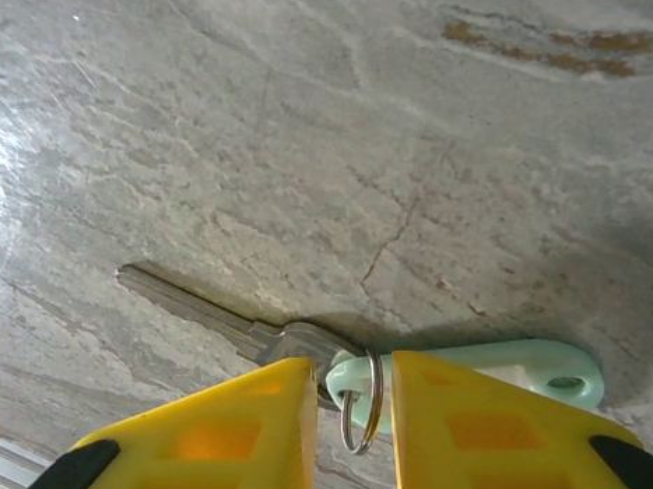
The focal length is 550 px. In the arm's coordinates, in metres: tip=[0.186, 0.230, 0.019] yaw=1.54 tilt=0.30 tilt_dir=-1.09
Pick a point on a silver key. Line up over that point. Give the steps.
Silver key: pixel (200, 312)
Where the gripper would land: (363, 352)
Offset right in the image ~ -0.032 m
Offset up in the image ~ 0.001 m
Image right, in the arm's axes = (cos(yaw), sin(yaw)) = (cos(1.54), sin(1.54)) = (0.031, 1.000)
Image up, in the arm's axes = (-sin(yaw), cos(yaw)) = (-1.000, 0.031)
Move = offset right * image right + offset up * image up = -0.032 * (0.031, 1.000) + 0.001 * (-1.000, 0.031) = (-0.002, -0.032) m
Target = tip + move = (0.186, 0.230) + (-0.002, -0.032) = (0.184, 0.198) m
Distance to move = sqrt((-0.002)**2 + (-0.032)**2) = 0.032 m
Lined up already (within 0.02 m)? 0.032 >= 0.02, so no
